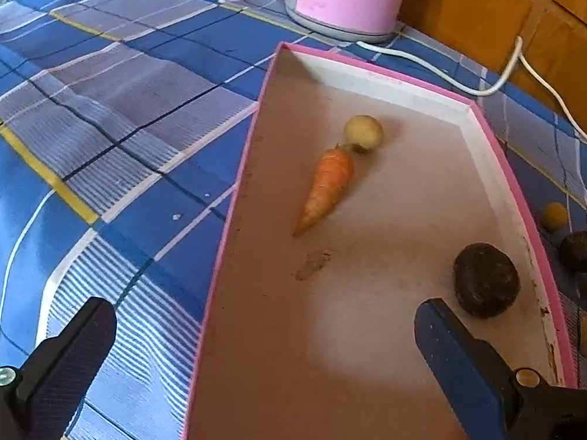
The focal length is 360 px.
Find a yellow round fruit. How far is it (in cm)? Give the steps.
Position in the image: (362, 133)
Opposite edges: (343, 134), (383, 134)
Size in the image = 383 - 343 = 40 px
True size ≈ 2.7 cm
Distance from the camera = focal length × true size / size in the image = 360 × 2.7 / 40 = 24.3 cm
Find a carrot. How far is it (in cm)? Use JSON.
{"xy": [333, 168], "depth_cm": 20.0}
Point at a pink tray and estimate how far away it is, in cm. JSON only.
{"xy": [317, 404], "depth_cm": 12.9}
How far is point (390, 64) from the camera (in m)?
0.366
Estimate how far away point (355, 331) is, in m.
0.154
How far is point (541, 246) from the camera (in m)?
0.174
